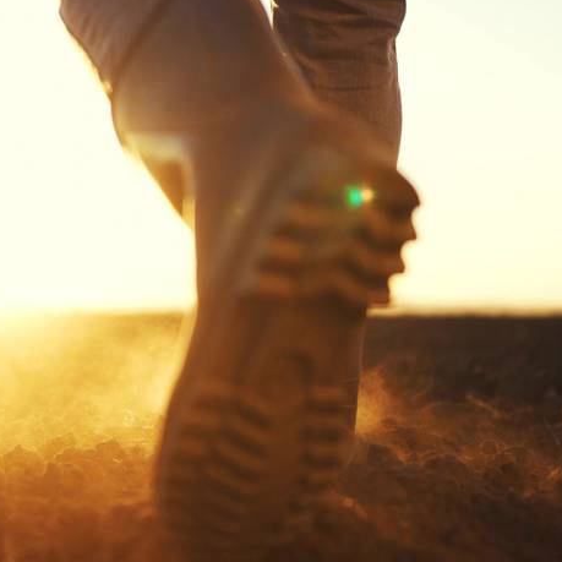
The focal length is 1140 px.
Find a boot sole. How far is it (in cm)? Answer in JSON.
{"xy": [282, 359], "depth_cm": 74.6}
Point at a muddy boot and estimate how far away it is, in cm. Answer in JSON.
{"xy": [257, 262], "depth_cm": 71.8}
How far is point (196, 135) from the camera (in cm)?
81.9
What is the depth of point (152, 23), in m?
0.868
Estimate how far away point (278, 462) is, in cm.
75.4
